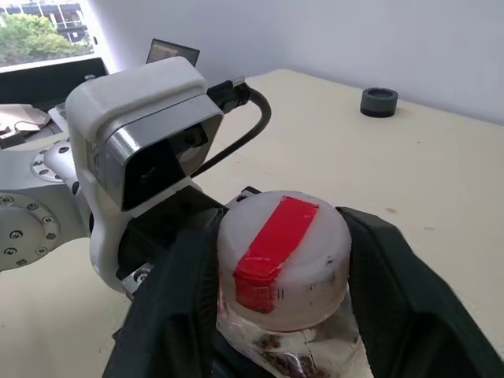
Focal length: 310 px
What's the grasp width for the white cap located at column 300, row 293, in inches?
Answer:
I'd say 1.3 in.
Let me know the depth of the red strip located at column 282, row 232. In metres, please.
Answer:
0.084 m.
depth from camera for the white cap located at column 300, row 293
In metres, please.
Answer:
Approximately 0.076 m.
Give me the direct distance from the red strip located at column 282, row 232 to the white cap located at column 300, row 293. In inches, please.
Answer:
0.6 in
